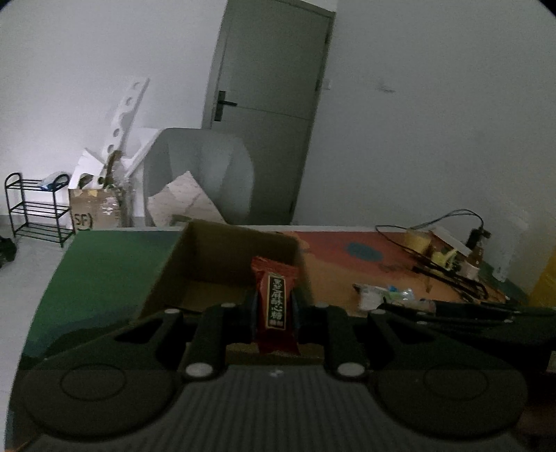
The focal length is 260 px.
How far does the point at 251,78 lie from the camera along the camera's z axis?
166.3cm

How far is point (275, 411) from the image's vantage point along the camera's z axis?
1.77 inches

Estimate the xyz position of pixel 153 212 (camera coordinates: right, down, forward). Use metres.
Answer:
(-0.463, -0.076, 0.905)

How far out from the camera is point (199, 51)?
145.0 cm

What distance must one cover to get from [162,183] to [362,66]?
55.14 inches

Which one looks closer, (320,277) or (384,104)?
(320,277)

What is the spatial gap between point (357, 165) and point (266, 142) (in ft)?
2.604

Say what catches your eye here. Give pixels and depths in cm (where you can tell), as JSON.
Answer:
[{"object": "closed door", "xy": [268, 104], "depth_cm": 180.5}, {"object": "open cardboard box", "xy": [212, 264], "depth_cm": 36.2}, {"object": "red snack packet", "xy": [275, 306], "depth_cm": 14.1}, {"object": "black rack", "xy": [35, 209]}, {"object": "grey chair", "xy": [198, 174], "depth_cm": 105.9}]

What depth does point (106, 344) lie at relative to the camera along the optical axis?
62 mm

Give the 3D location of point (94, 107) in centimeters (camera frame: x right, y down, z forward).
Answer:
(-127.7, -88.7, 133.6)

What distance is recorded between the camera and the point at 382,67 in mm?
1189

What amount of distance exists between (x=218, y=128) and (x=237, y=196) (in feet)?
3.158

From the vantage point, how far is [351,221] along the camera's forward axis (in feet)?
5.077

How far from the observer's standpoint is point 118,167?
4.775 ft

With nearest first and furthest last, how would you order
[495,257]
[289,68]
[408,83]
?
1. [495,257]
2. [408,83]
3. [289,68]

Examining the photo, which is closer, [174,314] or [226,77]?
[174,314]

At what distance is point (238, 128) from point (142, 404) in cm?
197.3

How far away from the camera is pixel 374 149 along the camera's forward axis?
1.336 m
